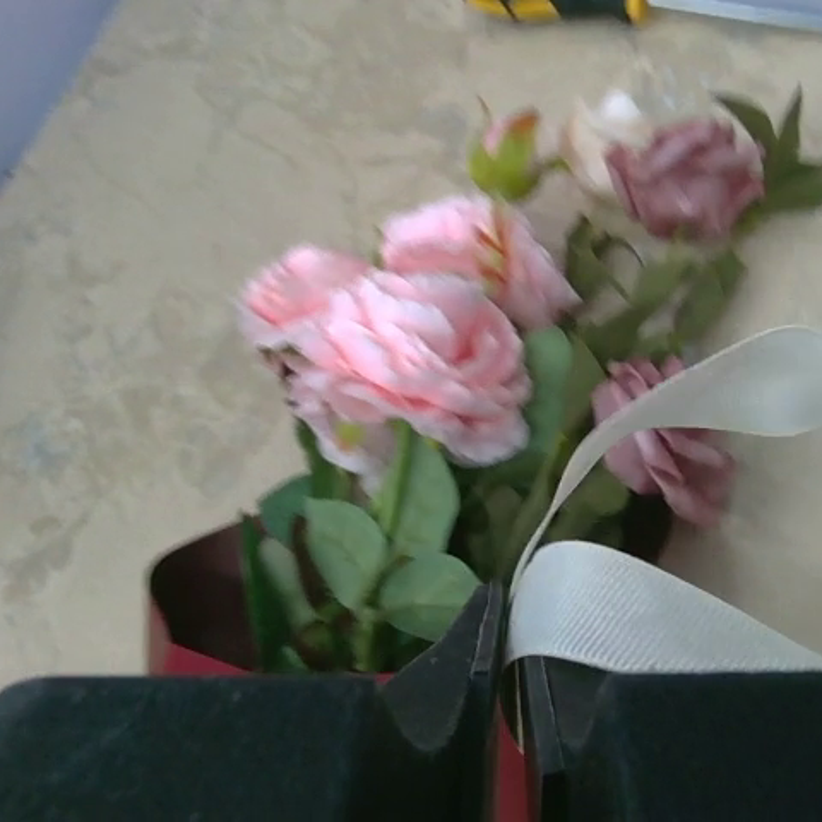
Input: sideways offset the pink bloom seen at x=670, y=463 vs gripper
In centimetres, please. Tell me briefly.
Output: Maybe 4.9 cm right.
Input: sideways offset the bouquet vs gripper
In centimetres, please. Tell me briefly.
Output: Maybe 1.4 cm left.
Input: how much further forward from the jaw tips to the pink bloom seen at x=670, y=463
In centimetres, please. Tell me briefly.
Output: The pink bloom seen at x=670, y=463 is 7.5 cm ahead.
Input: How much more forward travel do the fingers need to be level with the bouquet in centimetres? Tell me briefly.
Output: The bouquet: 9.6 cm.
